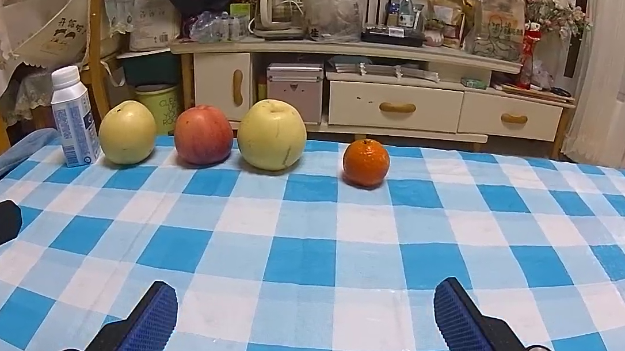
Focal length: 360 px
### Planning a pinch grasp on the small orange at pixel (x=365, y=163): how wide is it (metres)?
~0.050 meters.

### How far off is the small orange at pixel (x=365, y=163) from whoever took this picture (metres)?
~0.375 meters.

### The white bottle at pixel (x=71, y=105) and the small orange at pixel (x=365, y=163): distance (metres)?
~0.379 meters.

